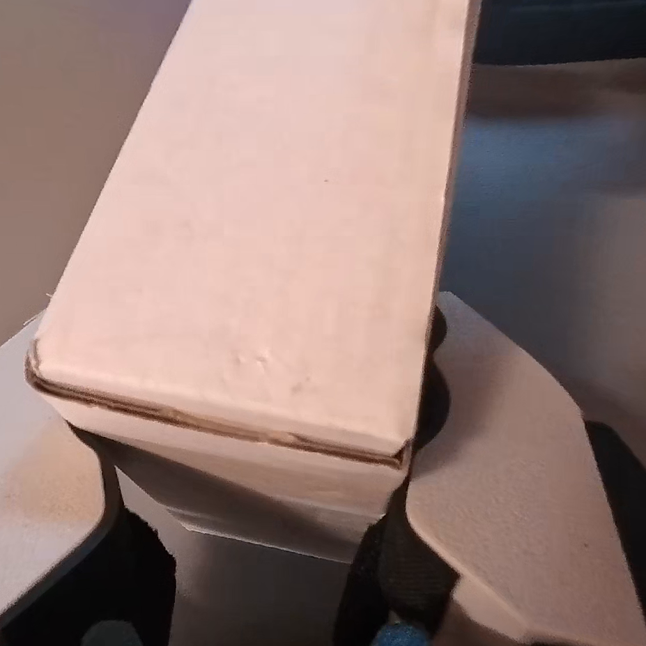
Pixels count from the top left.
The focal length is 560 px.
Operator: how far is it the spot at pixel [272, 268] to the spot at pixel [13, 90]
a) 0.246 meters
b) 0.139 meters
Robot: a) 0.246 meters
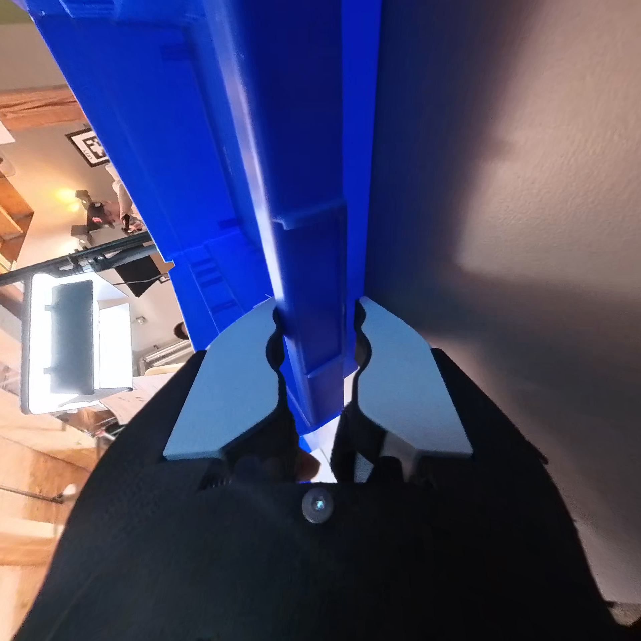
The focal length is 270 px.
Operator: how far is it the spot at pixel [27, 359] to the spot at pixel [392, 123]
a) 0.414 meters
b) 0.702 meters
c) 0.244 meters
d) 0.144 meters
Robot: b) 0.702 meters
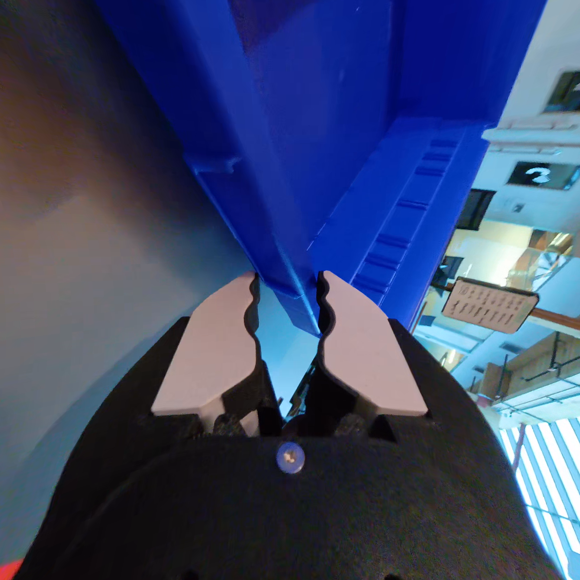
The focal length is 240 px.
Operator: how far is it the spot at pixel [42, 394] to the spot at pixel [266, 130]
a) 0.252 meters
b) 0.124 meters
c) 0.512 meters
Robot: b) 0.124 meters
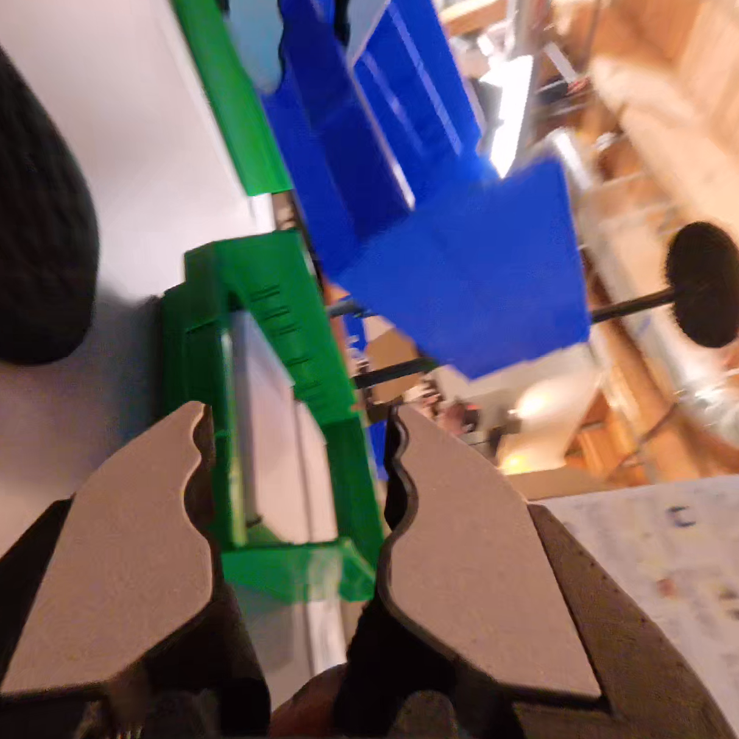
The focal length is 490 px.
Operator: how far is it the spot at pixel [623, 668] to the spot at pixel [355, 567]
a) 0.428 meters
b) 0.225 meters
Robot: b) 0.225 meters
